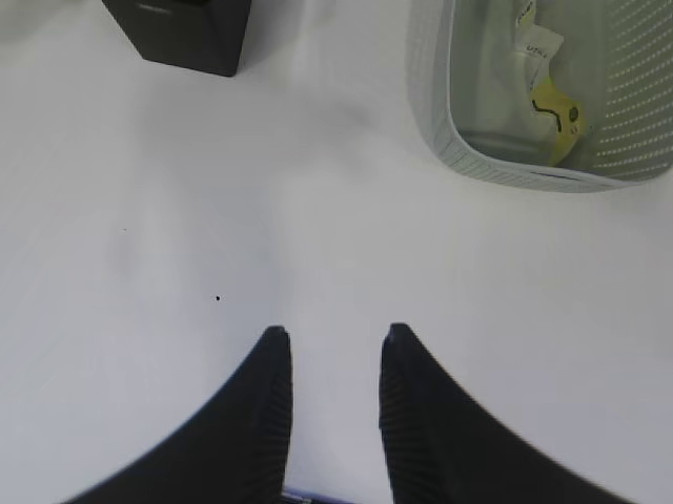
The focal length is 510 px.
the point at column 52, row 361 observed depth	14.6 inches
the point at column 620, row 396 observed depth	15.0 inches
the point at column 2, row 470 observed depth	14.2 inches
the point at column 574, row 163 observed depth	15.5 inches
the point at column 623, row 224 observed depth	15.6 inches
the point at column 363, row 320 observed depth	15.0 inches
